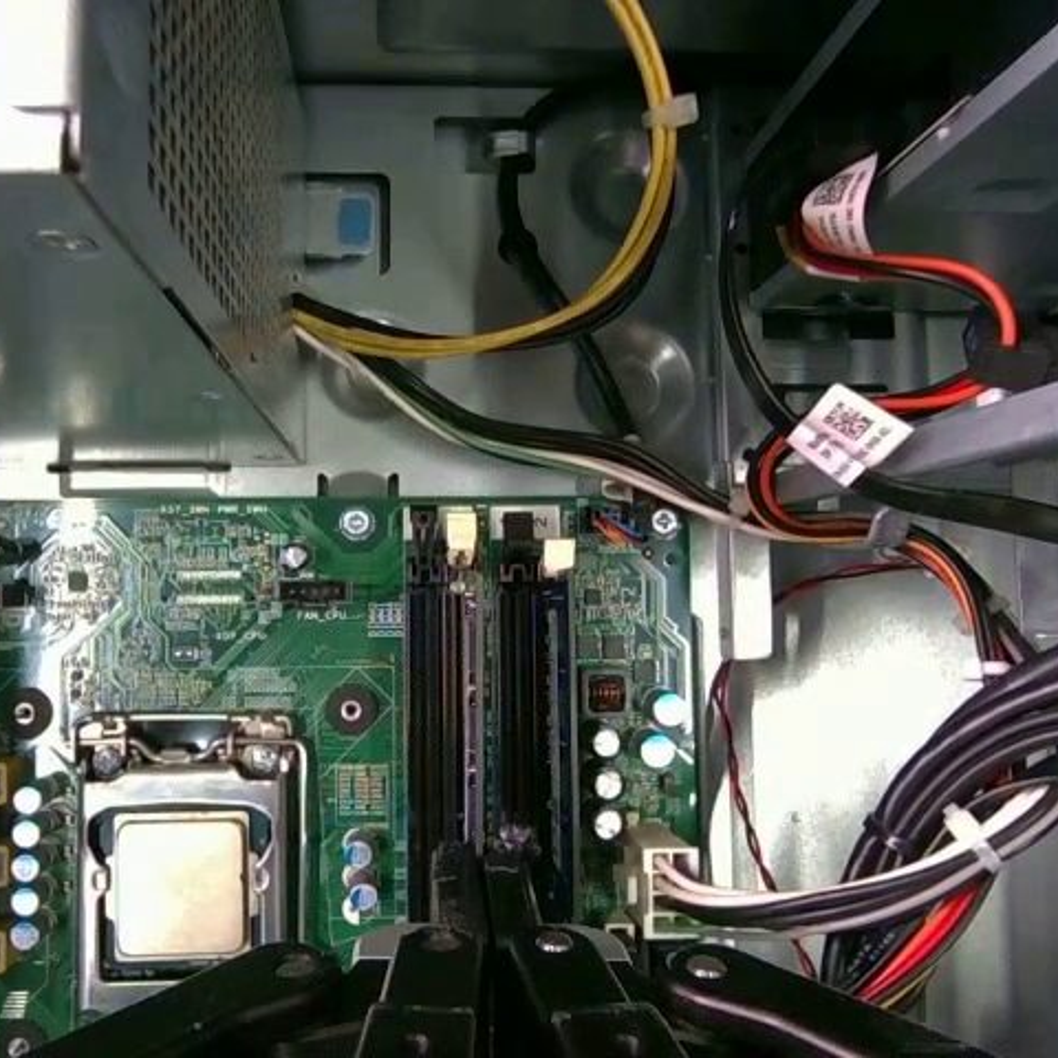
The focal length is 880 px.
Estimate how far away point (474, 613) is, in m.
0.200
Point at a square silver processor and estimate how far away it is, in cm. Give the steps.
Location: (177, 904)
Opposite edges: (175, 812), (179, 959)
Apparent size = √((179 − 175)² + (959 − 812)²) = 147 px
Real size ≈ 3.3 cm
Distance = focal length × real size / apparent size = 880 × 3.3 / 147 = 19.8 cm
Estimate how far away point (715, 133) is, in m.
0.223
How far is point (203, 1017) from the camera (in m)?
0.087
